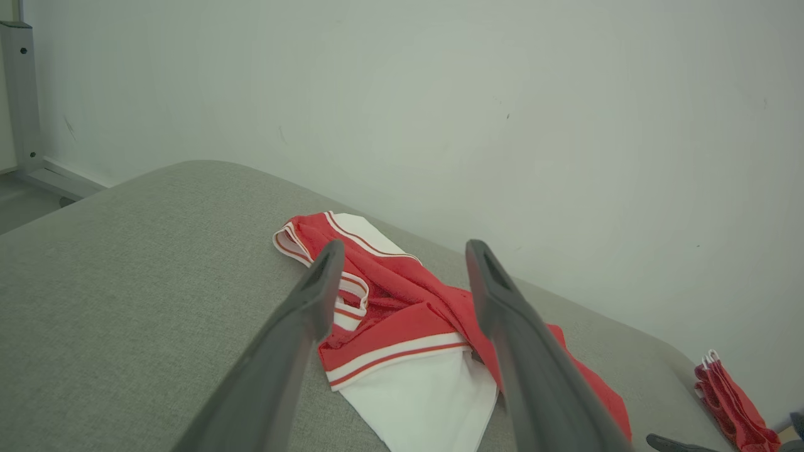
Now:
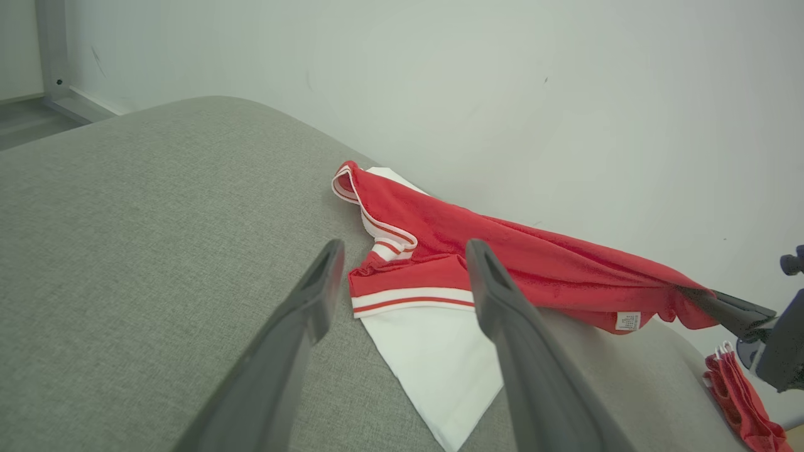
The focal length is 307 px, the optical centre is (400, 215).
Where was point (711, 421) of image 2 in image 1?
[707, 434]
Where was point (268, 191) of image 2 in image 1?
[244, 259]
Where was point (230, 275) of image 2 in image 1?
[209, 356]
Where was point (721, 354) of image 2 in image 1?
[708, 363]
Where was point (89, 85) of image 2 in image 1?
[63, 154]
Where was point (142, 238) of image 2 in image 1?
[119, 327]
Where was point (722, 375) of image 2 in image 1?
[712, 385]
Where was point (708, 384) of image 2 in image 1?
[701, 395]
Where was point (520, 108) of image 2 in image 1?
[486, 144]
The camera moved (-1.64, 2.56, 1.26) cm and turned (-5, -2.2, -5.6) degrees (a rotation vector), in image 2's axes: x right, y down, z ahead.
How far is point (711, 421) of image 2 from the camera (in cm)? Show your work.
Same point in image 1: (707, 434)
Lens distortion: too large to triangulate
Depth by eye: about 36.9 cm
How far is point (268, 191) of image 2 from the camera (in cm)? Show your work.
Same point in image 1: (244, 259)
Lens distortion: small
Corrected for the turn = (244, 259) rotated by (5, 2.2, 5.6) degrees = (257, 217)
Disparity in y = 217 - 191 = 26 px
Pixels from centre = 217 - 215 = 2 px
Depth = (focal length * move down - pixels from centre * move ahead) / disparity = (307 * 2.56 - 2 * 1.26) / 26 = (785.92 - 2.52) / 26 = 783.4 / 26 = 30.1 cm
